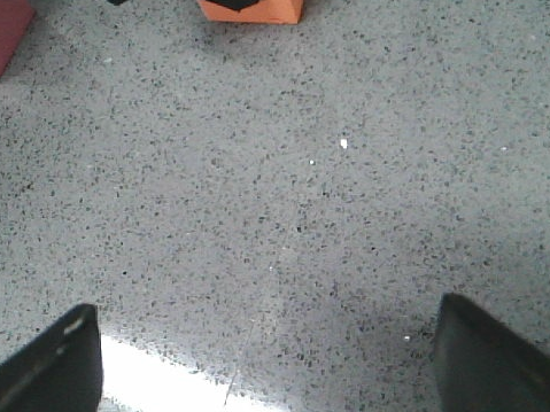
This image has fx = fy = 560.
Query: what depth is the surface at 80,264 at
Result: 33.0 centimetres
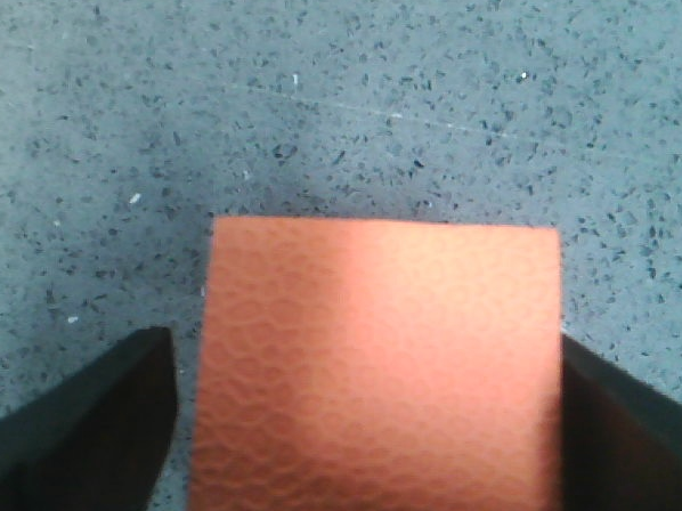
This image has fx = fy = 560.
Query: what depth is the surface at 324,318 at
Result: 9.4 centimetres
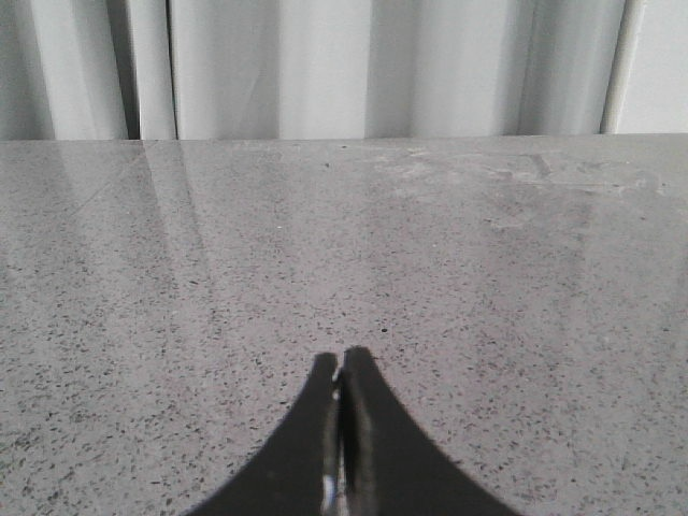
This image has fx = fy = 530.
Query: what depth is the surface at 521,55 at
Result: 63.3 centimetres
